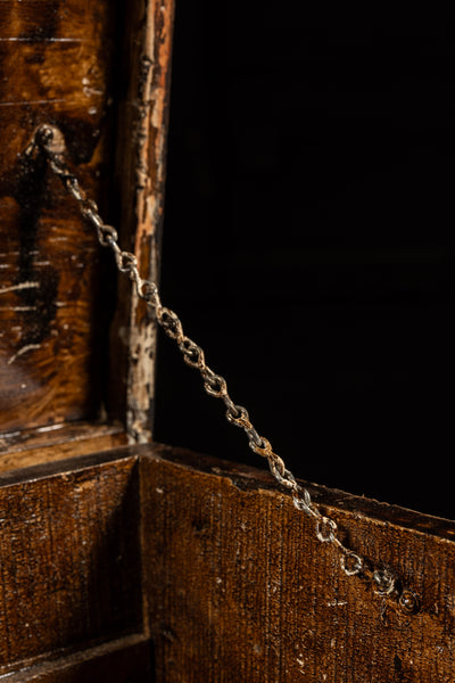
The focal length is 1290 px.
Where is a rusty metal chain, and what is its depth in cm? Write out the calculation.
Location: (212, 378)
Edge pixels: (34, 136), (403, 610)
Span in the image = sqrt((403 - 34)**2 + (610 - 136)**2) = 601 px
True span ~ 26.0 cm
Depth = focal length * true span / span in the image = 1290 * 26.0 / 601 = 55.8 cm
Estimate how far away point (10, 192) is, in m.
0.625
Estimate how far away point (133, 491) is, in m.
0.648
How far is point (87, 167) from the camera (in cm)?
64.9
